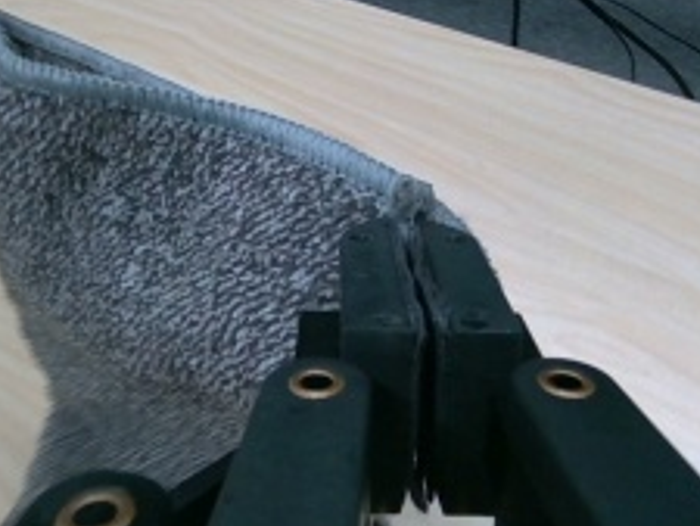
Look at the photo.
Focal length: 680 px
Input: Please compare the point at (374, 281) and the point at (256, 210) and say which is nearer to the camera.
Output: the point at (374, 281)
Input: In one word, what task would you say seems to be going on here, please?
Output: Folding
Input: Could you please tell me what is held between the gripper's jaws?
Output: A corner of grey cloth
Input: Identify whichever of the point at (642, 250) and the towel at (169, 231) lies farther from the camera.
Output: the point at (642, 250)
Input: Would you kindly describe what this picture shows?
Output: A dark gripper with brass-coloured rings at its joints is pinching the edge of a fuzzy grey cloth above a light wood-grain surface, with some dark cables in the background.
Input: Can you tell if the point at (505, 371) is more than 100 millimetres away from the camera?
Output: no
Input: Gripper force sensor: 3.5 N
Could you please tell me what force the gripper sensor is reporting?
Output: 3.5 N
